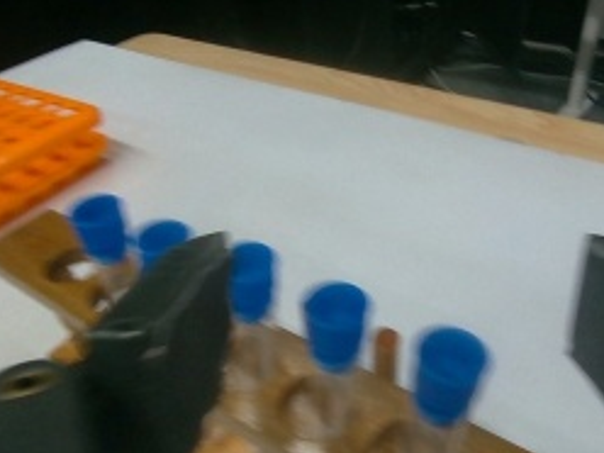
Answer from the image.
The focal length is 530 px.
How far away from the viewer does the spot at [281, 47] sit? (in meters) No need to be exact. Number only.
1.71
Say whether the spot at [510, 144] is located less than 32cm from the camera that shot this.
No.
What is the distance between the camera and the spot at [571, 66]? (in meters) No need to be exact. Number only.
1.92
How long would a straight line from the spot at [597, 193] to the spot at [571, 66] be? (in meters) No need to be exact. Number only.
1.87
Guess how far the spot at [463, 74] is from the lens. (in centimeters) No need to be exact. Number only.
197
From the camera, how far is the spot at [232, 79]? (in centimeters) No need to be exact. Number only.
56
